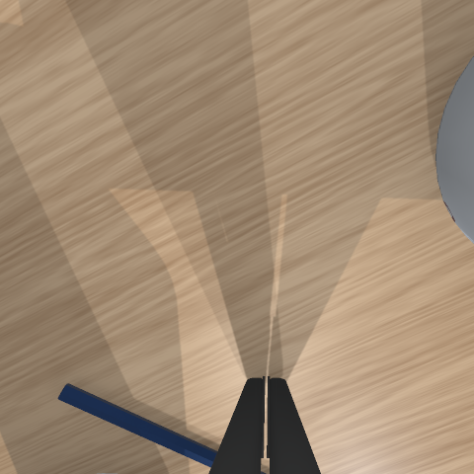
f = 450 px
Aiming the end effector at the driver bit at pixel (137,425) requires, in the camera image, a move down.
To bring the tool in line with the driver bit at pixel (137,425), nudge it left.
The driver bit at pixel (137,425) lies at roughly 0.14 meters from the camera.
